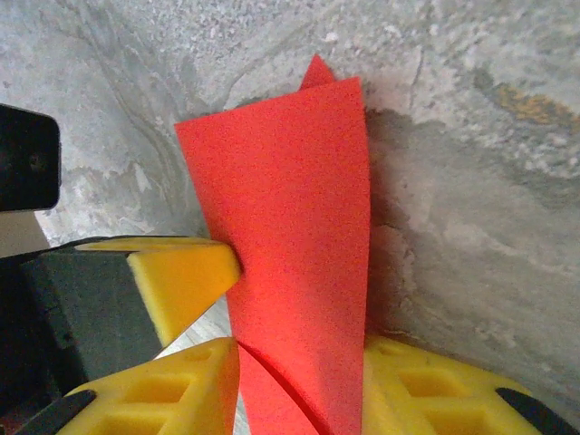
How far ahead along the tool axis is the paper at (278, 165) from the TCP? Give it in metres. Just the number. Answer: 0.028
Say the move that gets the fingers lined up with the paper at (278, 165). Give it in metres. Just the number. Count right and down as positive. Answer: [-0.005, -0.042]
